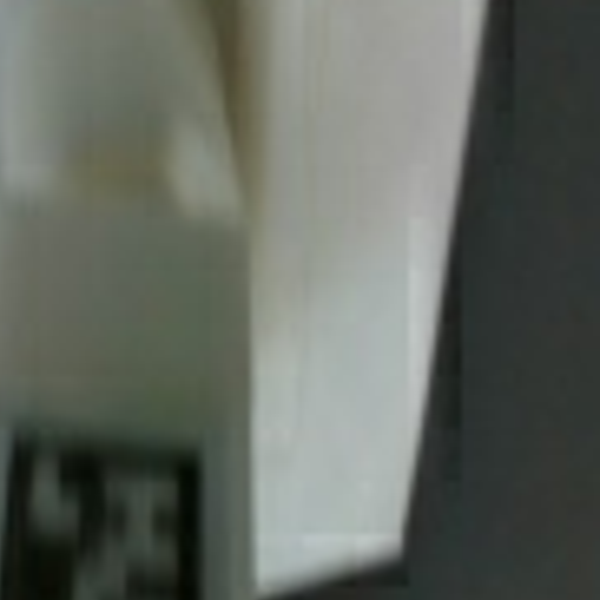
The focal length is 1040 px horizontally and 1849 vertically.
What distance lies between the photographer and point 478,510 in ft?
0.779

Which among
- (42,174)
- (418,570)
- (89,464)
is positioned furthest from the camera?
(418,570)

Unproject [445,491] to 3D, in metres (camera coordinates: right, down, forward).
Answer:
(0.031, 0.023, 0.231)

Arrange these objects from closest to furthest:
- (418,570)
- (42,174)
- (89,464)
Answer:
(89,464)
(42,174)
(418,570)

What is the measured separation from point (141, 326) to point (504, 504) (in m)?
0.142

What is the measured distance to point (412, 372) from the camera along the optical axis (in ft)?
0.565

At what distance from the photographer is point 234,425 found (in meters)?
0.109

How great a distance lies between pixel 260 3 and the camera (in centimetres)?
14.3

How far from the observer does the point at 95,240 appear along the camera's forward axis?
11.6 centimetres

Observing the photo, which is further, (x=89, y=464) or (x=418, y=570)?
(x=418, y=570)

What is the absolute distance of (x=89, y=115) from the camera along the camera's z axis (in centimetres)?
13.6

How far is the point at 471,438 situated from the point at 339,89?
93 mm

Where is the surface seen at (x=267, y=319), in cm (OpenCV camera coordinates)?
(-0.5, 0.2, 15.9)

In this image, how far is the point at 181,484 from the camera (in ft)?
0.344

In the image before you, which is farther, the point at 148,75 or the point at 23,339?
the point at 148,75

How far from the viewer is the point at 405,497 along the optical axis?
186 millimetres

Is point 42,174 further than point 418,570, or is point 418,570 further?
point 418,570

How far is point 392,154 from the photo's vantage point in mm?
151

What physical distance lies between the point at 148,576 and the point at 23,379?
0.019m

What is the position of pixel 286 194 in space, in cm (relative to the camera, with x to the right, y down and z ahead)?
(-0.2, -0.9, 15.0)

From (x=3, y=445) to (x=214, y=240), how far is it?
29mm

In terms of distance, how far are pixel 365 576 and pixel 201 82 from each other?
0.362ft
